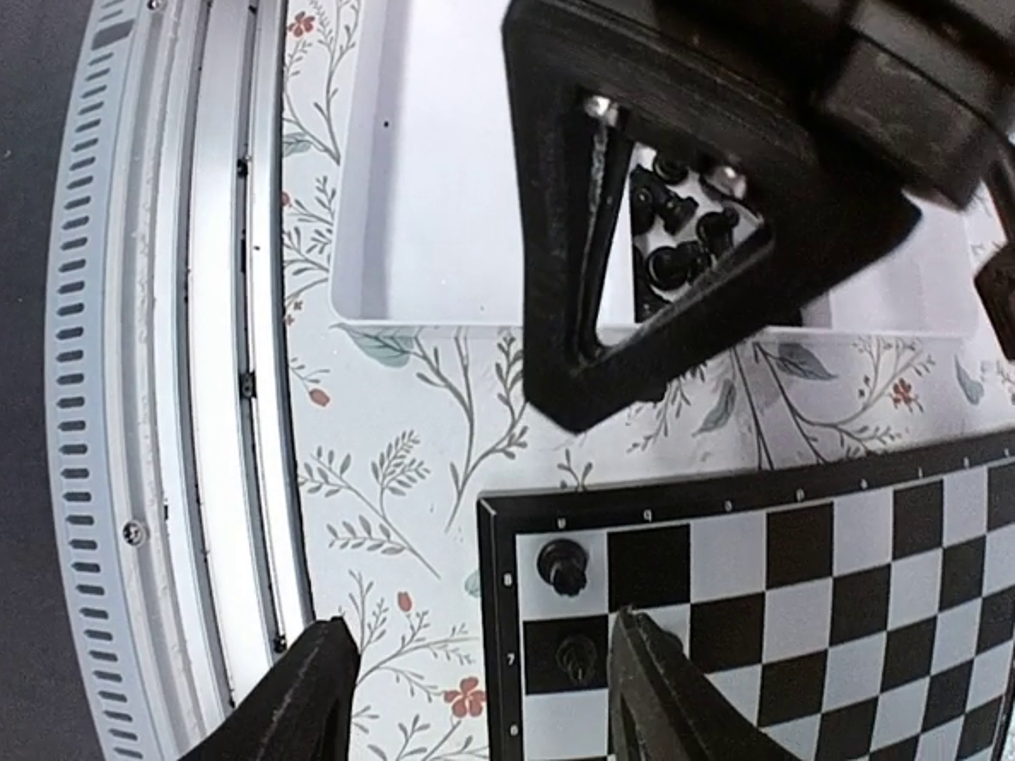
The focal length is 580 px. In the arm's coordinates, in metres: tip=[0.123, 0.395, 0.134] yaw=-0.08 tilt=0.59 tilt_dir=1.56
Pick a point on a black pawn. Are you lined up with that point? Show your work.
Black pawn: at (561, 563)
Where the gripper would land: (489, 539)
Offset right in the image ~ 0.025 m
Offset up in the image ~ -0.009 m
Image right, in the arm's axes = (cos(yaw), sin(yaw)) = (cos(-0.08), sin(-0.08)) = (0.997, -0.080)
Image up, in the arm's axes = (-sin(yaw), cos(yaw)) = (0.080, 0.997)
Move = offset right * image right + offset up * image up = 0.025 * (0.997, -0.080) + (-0.009) * (0.080, 0.997) = (0.024, -0.011) m
New position = tip + move = (0.123, 0.395) + (0.024, -0.011) = (0.147, 0.384) m
Length of the move = sqrt(0.024**2 + (-0.011)**2) = 0.026 m
Lined up (within 0.02 m)? 0.026 >= 0.02, so no
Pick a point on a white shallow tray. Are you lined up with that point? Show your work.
White shallow tray: at (428, 235)
Where the gripper would land: (489, 539)
Offset right in the image ~ -0.022 m
Offset up in the image ~ 0.116 m
Image right, in the arm's axes = (cos(yaw), sin(yaw)) = (cos(-0.08), sin(-0.08)) = (0.997, -0.080)
Image up, in the arm's axes = (-sin(yaw), cos(yaw)) = (0.080, 0.997)
Move = offset right * image right + offset up * image up = -0.022 * (0.997, -0.080) + 0.116 * (0.080, 0.997) = (-0.013, 0.117) m
New position = tip + move = (0.123, 0.395) + (-0.013, 0.117) = (0.110, 0.512) m
Length of the move = sqrt((-0.013)**2 + 0.117**2) = 0.118 m
Lined up (within 0.02 m)? 0.118 >= 0.02, so no
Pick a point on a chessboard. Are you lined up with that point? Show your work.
Chessboard: at (838, 597)
Where the gripper would land: (489, 539)
Offset right in the image ~ 0.140 m
Offset up in the image ~ -0.037 m
Image right, in the arm's axes = (cos(yaw), sin(yaw)) = (cos(-0.08), sin(-0.08)) = (0.997, -0.080)
Image up, in the arm's axes = (-sin(yaw), cos(yaw)) = (0.080, 0.997)
Move = offset right * image right + offset up * image up = 0.140 * (0.997, -0.080) + (-0.037) * (0.080, 0.997) = (0.137, -0.048) m
New position = tip + move = (0.123, 0.395) + (0.137, -0.048) = (0.260, 0.347) m
Length of the move = sqrt(0.137**2 + (-0.048)**2) = 0.145 m
Lined up (within 0.02 m)? 0.145 >= 0.02, so no
